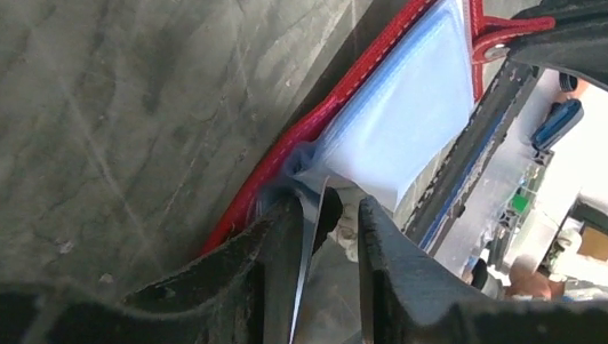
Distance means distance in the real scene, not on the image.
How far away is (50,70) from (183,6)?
25 mm

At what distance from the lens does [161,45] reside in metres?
0.088

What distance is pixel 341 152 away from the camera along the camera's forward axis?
0.468 ft

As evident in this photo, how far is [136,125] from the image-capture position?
9.3 centimetres

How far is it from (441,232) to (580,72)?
0.649 feet

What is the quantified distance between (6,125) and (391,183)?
13.4cm

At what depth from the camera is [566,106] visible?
579 millimetres

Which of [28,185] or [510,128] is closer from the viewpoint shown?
[28,185]

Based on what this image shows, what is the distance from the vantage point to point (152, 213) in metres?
0.109

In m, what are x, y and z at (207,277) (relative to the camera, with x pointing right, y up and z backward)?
(-0.016, -0.018, -0.087)

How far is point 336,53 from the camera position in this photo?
13.5 centimetres

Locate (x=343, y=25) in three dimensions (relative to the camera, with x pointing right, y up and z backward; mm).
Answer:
(11, 40, -131)

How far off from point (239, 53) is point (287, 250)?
0.051 m

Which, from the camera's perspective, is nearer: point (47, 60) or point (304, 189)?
point (47, 60)

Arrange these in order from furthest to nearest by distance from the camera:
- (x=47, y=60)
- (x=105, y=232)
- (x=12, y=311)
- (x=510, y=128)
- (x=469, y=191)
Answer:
(x=510, y=128) → (x=469, y=191) → (x=105, y=232) → (x=47, y=60) → (x=12, y=311)

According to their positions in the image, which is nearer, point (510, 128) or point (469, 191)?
point (469, 191)

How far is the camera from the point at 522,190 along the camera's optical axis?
843mm

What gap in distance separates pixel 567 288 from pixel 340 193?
3.404 feet

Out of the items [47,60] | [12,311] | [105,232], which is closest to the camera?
[12,311]

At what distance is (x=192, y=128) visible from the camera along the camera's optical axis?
0.105 metres

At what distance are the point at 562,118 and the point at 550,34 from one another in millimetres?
484

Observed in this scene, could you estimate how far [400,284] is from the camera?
8.0cm

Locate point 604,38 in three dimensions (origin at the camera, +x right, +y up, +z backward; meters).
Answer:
(0.098, 0.044, -0.151)
